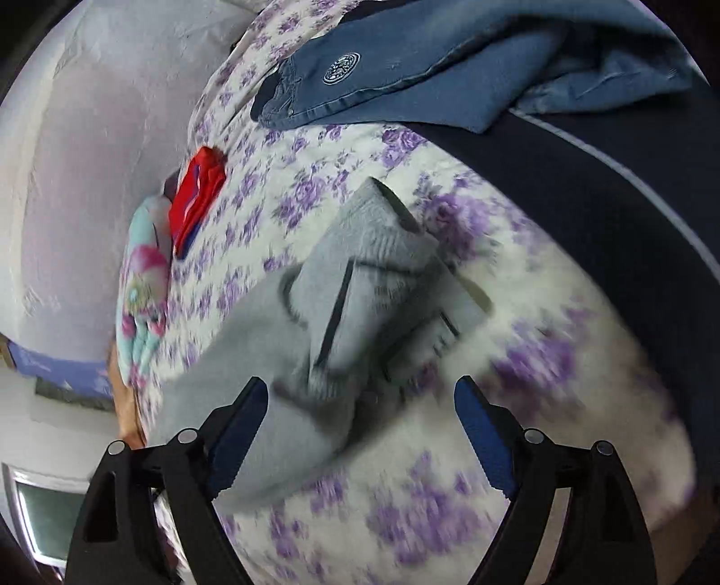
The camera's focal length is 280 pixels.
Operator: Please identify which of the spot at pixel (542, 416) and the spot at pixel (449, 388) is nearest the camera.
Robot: the spot at pixel (542, 416)
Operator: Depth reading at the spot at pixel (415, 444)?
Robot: 14.5 centimeters
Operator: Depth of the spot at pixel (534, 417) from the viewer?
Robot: 10.8 centimeters
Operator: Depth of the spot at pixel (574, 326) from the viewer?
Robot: 10.5 centimeters
